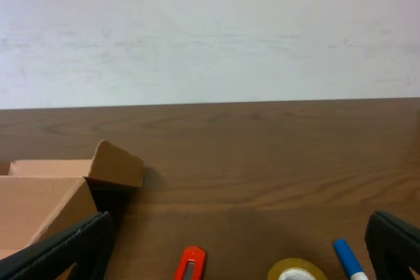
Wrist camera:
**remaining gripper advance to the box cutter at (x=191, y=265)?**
10.7 cm in the pointing direction.

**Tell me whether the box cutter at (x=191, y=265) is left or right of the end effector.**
That's left.

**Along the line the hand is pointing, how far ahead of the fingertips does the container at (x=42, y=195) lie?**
It's 12.6 cm.

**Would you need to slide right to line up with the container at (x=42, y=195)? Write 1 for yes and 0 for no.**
0

